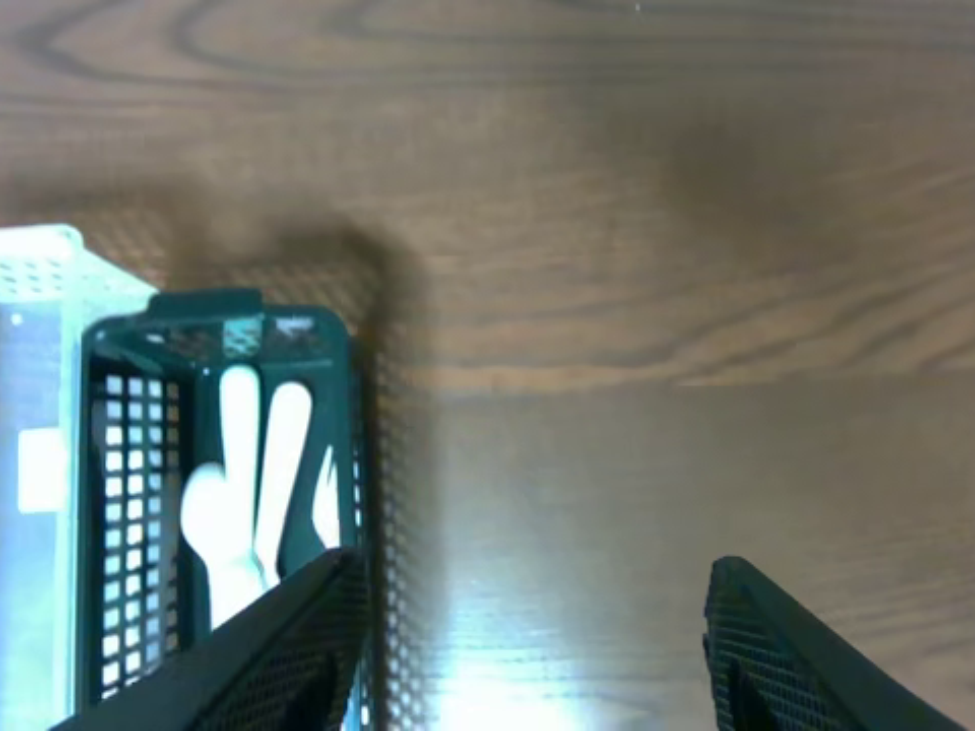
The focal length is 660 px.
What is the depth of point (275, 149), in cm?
40.7
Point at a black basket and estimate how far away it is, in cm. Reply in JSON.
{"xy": [161, 352], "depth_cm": 33.9}
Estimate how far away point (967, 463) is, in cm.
37.6
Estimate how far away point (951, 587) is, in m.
0.37
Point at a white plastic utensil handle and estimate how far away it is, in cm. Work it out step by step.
Position in the image: (291, 399)
Opposite edges: (261, 565), (295, 382)
Size in pixels = sqrt((295 - 261)^2 + (565 - 382)^2) = 186 px
Physical size ≈ 10.2 cm
Depth = focal length * physical size / size in pixels = 660 * 10.2 / 186 = 36.2 cm
